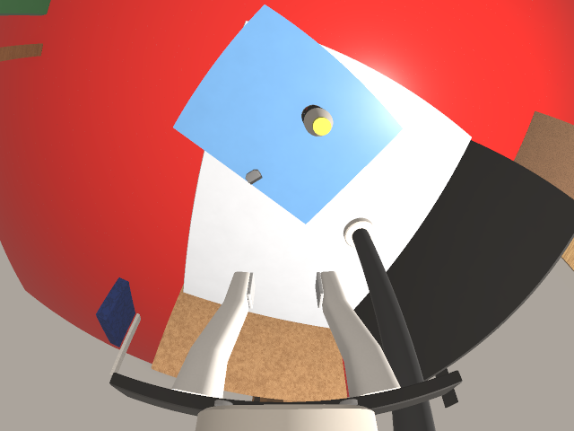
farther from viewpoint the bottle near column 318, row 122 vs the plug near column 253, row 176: The plug
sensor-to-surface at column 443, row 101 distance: 107.6 cm
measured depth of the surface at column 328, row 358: 76.6 cm
